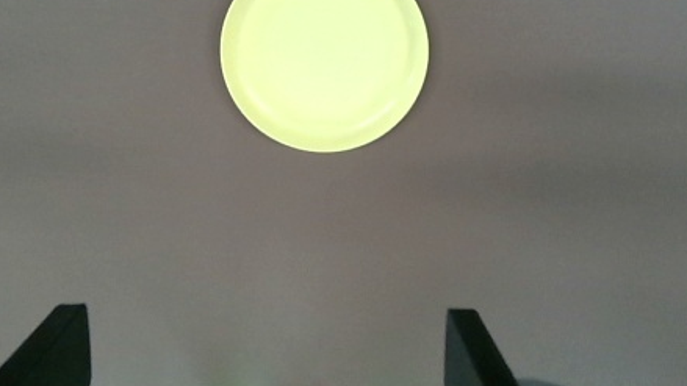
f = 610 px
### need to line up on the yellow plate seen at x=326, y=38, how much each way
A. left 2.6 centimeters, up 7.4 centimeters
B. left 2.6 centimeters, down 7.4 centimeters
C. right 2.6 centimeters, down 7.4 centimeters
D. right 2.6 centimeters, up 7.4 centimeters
D

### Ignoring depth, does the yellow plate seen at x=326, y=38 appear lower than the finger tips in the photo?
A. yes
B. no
B

